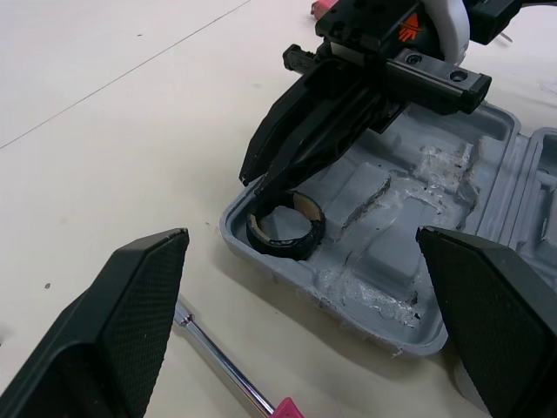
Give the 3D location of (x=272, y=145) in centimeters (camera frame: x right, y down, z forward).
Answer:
(-0.1, -3.0, 16.5)

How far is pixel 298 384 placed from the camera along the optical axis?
6.18 inches

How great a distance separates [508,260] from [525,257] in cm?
14.5

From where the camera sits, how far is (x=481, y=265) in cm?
7.1

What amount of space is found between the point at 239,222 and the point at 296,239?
0.033 meters

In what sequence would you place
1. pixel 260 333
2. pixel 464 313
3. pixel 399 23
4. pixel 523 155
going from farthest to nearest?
pixel 523 155, pixel 260 333, pixel 399 23, pixel 464 313

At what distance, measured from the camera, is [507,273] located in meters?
0.066

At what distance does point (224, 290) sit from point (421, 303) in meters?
0.101

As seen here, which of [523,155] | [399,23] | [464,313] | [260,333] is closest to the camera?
[464,313]

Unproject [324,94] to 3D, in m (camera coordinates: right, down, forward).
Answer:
(0.023, -0.053, 0.158)

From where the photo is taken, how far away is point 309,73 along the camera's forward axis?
0.159 meters

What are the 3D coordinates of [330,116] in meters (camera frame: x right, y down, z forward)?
(0.025, -0.041, 0.151)

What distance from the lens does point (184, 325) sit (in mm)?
167

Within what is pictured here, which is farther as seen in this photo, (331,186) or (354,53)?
(331,186)

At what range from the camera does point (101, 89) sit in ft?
0.998

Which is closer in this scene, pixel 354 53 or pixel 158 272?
pixel 158 272

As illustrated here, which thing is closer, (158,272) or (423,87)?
(158,272)

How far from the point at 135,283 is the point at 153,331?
1.6 centimetres

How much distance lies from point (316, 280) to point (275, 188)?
0.049 metres

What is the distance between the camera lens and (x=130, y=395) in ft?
0.213

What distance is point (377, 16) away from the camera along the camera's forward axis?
5.44 inches

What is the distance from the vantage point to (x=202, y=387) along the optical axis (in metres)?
0.156

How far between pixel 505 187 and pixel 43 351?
0.766 ft
